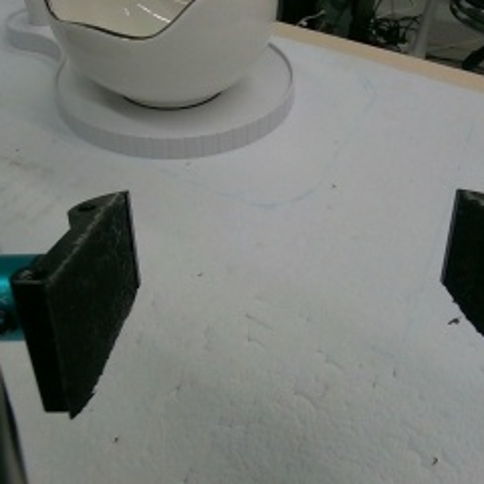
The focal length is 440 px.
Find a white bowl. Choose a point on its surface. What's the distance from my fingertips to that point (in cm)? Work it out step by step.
Where the fingertips would meet: at (290, 267), depth ≈ 11.2 cm
White bowl: at (166, 51), depth ≈ 22.4 cm
Ahead = object depth - fingertip depth = 22.4 - 11.2 = 11.2 cm
Right of the fingertips ≈ -5.5 cm
Down from the fingertips ≈ -10.4 cm
Distance = sqrt(ahead^2 + right^2 + down^2) = sqrt(11.2^2 + (-5.5)^2 + (-10.4)^2) = 16.2 cm
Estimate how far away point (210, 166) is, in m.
0.261
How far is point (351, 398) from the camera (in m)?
0.170
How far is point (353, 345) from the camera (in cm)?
18.5
